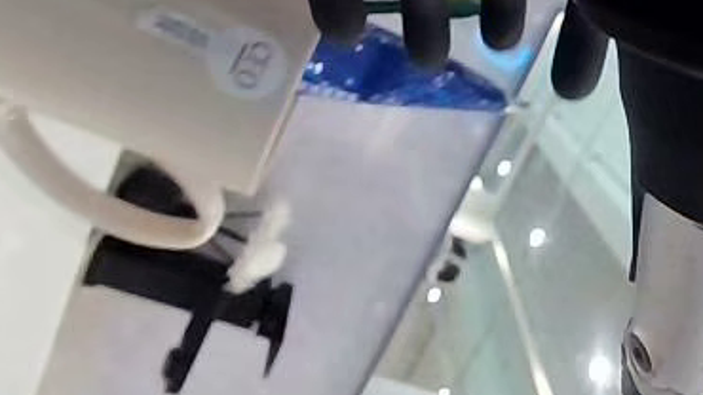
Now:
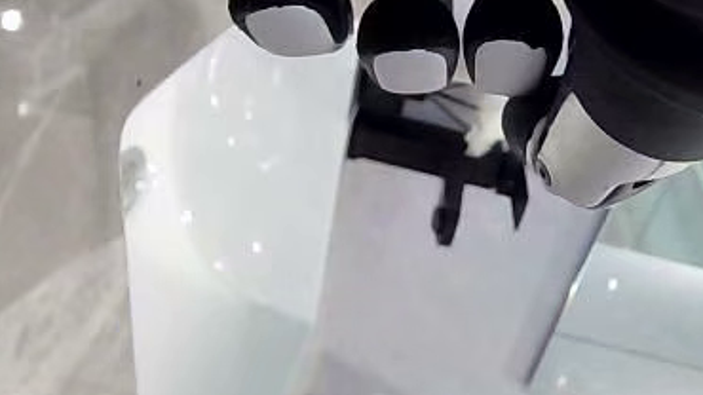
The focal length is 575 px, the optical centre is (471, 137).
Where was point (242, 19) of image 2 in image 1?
moved
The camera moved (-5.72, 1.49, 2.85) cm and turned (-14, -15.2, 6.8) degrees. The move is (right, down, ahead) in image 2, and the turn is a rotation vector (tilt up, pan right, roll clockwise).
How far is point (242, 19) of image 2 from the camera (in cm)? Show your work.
Match in image 1: it moved, so can't triangulate
Depth ≈ 10.7 cm
